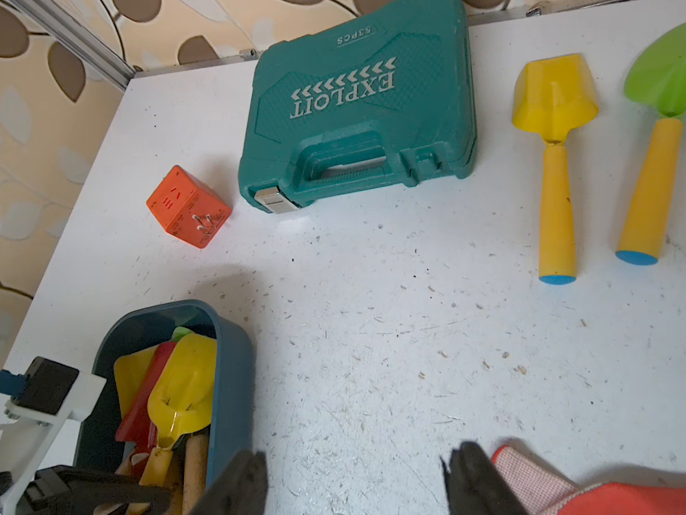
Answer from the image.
The depth gap between point (360, 429) and the farther point (270, 97) is 100 mm.
In the real scene, point (457, 162) and point (474, 435) are separated by 204 mm, point to point.
In this image, the depth of point (324, 120) is roughly 378 mm.
The camera sees point (466, 417) at a depth of 294 mm.
As for point (474, 435) and point (555, 32), the farther away is point (555, 32).
In camera coordinates, point (457, 162) has a depth of 323 mm.
